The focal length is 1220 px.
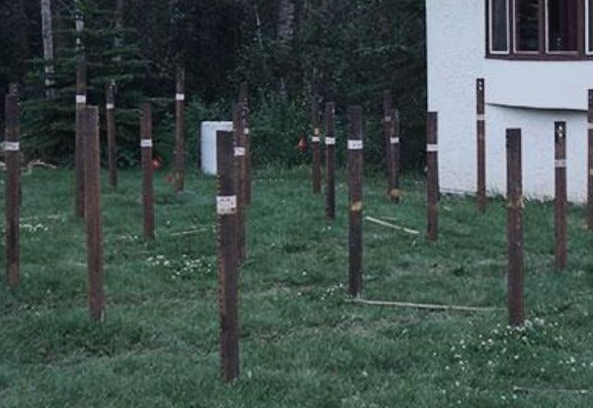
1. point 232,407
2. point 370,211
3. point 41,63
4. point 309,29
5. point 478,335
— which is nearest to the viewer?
point 232,407

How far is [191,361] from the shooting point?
6.62 m

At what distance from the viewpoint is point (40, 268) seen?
30.0 feet

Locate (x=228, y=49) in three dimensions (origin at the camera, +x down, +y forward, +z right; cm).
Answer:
(-331, 2619, -145)

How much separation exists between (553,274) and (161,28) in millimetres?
17217

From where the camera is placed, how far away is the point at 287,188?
49.5ft

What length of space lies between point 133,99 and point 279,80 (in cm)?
482

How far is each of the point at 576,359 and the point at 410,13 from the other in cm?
1288

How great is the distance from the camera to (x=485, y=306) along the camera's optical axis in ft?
26.9

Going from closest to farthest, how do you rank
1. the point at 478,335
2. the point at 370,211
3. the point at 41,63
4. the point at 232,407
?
1. the point at 232,407
2. the point at 478,335
3. the point at 370,211
4. the point at 41,63

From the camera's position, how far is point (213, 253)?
10078mm

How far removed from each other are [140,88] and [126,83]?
397 centimetres

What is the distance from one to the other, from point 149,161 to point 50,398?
192 inches

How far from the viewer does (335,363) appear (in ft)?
21.6

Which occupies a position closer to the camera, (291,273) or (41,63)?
(291,273)

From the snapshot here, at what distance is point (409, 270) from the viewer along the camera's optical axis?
376 inches

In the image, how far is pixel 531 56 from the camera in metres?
14.1

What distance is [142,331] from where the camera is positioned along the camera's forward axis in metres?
7.28

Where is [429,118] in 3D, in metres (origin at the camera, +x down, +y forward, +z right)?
(-0.74, 10.62, 1.16)

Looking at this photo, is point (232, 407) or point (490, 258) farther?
point (490, 258)

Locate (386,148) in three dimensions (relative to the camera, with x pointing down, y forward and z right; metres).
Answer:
(-0.74, 16.42, 1.21)

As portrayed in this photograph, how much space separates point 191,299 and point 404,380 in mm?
2489

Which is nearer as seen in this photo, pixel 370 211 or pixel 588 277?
pixel 588 277
